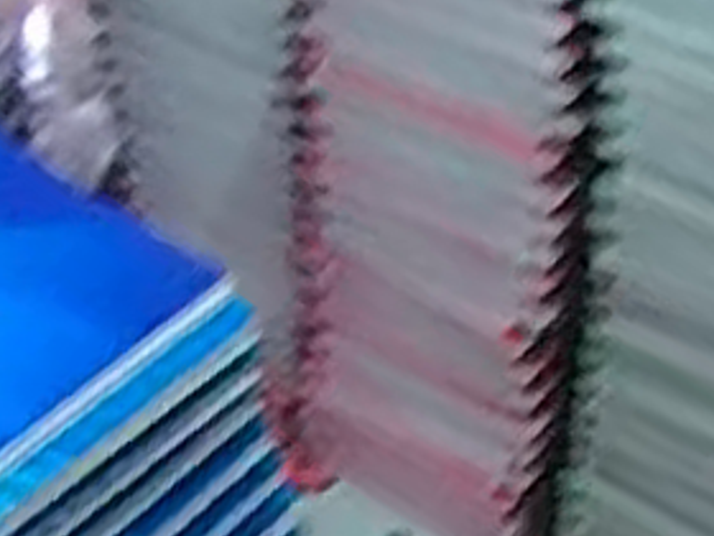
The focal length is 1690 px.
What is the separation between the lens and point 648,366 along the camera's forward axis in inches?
19.59

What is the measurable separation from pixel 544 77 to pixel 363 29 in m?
0.06

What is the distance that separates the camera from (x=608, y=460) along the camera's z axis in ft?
1.75

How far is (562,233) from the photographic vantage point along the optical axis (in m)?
0.49

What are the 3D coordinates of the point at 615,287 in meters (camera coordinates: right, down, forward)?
(0.074, 0.006, 0.484)

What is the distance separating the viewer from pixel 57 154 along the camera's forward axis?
2.185 ft

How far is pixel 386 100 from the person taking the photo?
19.93 inches

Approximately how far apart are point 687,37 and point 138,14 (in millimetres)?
221

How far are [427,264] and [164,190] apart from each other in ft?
0.45

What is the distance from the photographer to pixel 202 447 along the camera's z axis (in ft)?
1.12

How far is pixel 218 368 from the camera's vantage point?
328 mm

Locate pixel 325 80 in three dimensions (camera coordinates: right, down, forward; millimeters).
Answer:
(-9, -56, 512)

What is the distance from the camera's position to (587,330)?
507 mm

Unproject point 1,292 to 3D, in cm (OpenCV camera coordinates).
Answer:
(-6.8, 0.4, 34.6)

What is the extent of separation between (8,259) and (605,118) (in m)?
0.17

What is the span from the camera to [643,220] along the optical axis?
463 millimetres
